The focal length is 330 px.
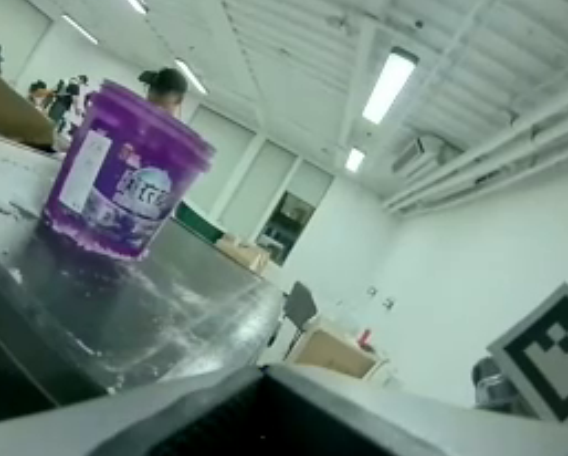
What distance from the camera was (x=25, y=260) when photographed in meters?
0.216

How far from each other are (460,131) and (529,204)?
0.981 metres

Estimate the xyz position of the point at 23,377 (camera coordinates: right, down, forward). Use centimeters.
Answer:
(-15.8, 9.5, 16.3)

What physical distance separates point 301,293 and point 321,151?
6.741 ft

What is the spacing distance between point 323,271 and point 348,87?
248.0 cm

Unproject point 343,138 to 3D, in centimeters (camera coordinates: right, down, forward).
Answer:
(78.1, -115.3, 420.2)

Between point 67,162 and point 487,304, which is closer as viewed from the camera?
point 67,162

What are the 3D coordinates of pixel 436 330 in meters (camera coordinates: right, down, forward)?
(1.293, 0.879, 2.686)

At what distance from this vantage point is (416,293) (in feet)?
11.433

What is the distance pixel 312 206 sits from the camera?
4643mm

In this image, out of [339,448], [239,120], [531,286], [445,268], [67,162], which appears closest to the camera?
[339,448]

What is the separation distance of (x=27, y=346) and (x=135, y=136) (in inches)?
8.55

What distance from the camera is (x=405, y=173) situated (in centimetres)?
394.9

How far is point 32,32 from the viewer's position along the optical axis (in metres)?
3.504

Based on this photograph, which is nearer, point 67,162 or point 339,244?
point 67,162

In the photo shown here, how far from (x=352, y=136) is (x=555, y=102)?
280.1 cm

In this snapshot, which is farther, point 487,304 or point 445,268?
point 445,268

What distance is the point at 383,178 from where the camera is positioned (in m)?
4.460

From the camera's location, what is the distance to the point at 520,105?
1.833m

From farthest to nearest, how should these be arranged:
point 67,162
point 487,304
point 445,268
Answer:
point 445,268, point 487,304, point 67,162

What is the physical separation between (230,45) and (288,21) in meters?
1.090

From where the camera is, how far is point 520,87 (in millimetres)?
1923

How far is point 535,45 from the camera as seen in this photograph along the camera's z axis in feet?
5.040
